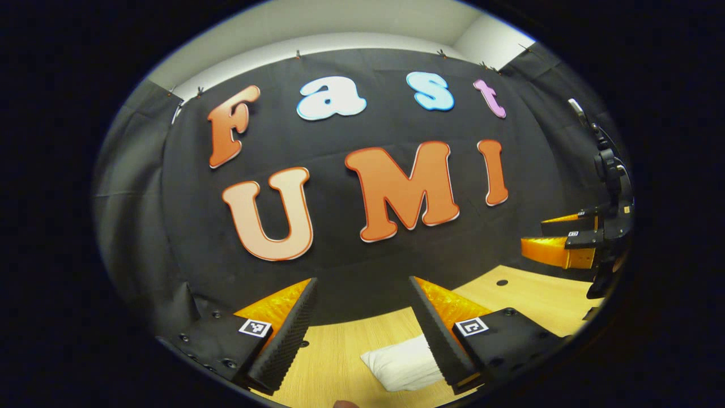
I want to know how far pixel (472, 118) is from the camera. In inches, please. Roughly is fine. About 24 in.
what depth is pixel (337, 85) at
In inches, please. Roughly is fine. Roughly 21 in from the viewpoint.
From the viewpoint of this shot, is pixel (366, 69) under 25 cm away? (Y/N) N.
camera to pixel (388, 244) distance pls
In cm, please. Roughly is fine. About 60 cm from the camera.
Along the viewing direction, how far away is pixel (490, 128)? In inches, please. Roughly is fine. I'd say 25 in.
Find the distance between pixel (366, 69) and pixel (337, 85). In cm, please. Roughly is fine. 16 cm
